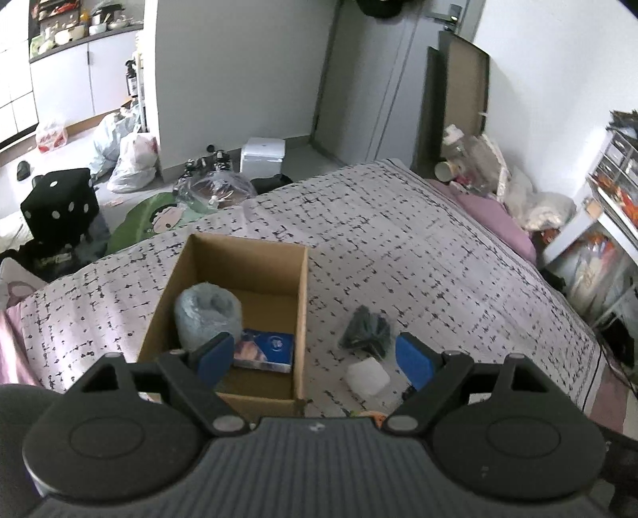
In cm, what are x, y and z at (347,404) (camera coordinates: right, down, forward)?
(3.7, 16.1, 31.8)

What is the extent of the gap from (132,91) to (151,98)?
248mm

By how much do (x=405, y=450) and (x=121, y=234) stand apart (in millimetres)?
1270

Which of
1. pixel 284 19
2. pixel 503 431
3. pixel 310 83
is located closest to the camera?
pixel 503 431

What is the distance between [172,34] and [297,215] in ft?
3.38

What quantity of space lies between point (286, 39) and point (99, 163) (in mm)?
1120

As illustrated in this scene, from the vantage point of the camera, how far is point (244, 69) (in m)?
1.14

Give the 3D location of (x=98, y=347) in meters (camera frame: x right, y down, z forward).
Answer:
(-0.290, 0.108, 0.307)

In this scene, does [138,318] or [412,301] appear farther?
[412,301]

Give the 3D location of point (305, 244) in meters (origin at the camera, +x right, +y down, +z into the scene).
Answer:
(-0.017, -0.037, 0.495)

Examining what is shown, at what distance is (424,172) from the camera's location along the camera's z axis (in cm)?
80.8

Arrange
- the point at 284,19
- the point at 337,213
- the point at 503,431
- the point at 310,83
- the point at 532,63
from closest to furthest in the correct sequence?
the point at 503,431 → the point at 337,213 → the point at 532,63 → the point at 284,19 → the point at 310,83

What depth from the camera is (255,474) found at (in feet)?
0.14

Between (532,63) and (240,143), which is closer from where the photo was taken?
(532,63)

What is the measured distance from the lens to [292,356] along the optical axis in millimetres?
332

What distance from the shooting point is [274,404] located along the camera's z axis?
22.6 centimetres

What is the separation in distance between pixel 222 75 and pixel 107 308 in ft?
3.93

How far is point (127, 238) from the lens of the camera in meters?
1.01

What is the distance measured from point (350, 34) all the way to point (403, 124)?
576 mm

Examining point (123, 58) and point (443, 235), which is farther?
point (123, 58)

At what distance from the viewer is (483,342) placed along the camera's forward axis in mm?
399

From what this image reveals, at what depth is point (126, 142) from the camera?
1.06 meters

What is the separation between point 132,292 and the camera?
37.4 cm
